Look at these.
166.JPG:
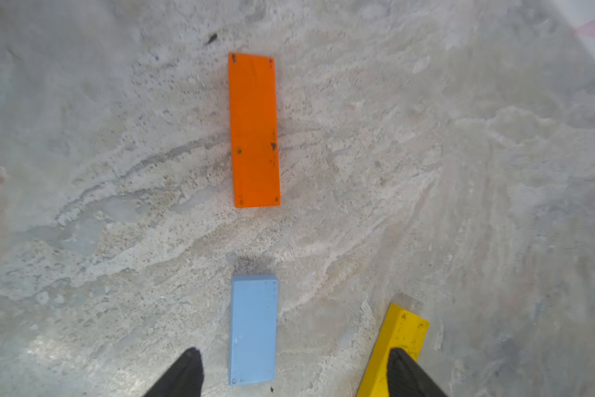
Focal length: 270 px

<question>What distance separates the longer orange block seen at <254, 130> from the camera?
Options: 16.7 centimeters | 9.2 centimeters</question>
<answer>16.7 centimeters</answer>
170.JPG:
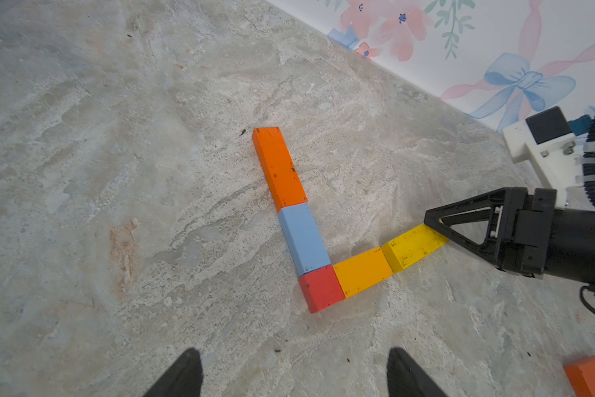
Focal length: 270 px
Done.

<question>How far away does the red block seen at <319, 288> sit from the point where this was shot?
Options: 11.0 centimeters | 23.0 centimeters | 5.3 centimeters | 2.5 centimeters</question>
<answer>23.0 centimeters</answer>
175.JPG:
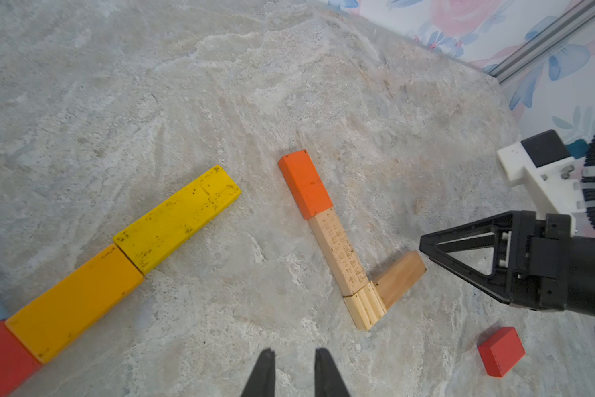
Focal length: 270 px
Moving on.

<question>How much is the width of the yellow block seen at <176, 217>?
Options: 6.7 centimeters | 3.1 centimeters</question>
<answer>3.1 centimeters</answer>
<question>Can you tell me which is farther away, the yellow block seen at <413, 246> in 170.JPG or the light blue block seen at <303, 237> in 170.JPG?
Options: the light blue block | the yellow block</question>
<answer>the yellow block</answer>
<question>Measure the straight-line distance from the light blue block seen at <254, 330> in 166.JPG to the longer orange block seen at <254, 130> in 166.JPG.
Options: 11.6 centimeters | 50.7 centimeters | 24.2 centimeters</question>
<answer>11.6 centimeters</answer>
